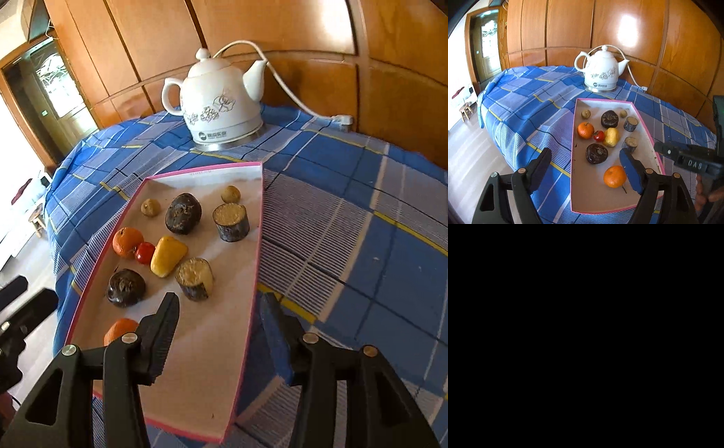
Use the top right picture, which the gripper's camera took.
Comparing how far the spot at (x=524, y=89) and the yellow fruit at pixel (x=611, y=137) are from the camera, the farther is the spot at (x=524, y=89).
Seen from the camera, the pink-rimmed tray at pixel (x=574, y=120) lies at a depth of 25.6 cm.
Straight-line distance, the spot at (x=636, y=141) to the small red fruit at pixel (x=598, y=135): 9.0 cm.
Comparing how far the white electric kettle at pixel (x=602, y=73) and the cloth at pixel (x=525, y=107) are from the camera, the farther is the white electric kettle.
With the spot at (x=636, y=141) set to zero depth, the spot at (x=608, y=117) sits at 5.1 cm.
